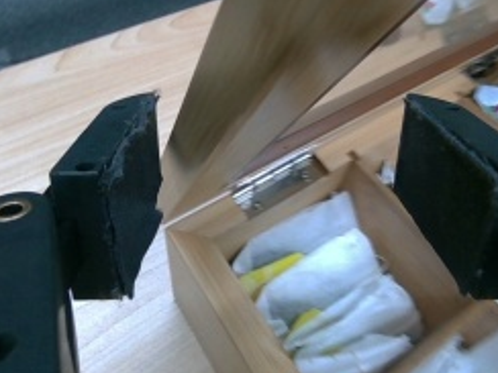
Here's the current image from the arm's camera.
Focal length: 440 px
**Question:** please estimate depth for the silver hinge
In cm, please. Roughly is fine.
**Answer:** 17

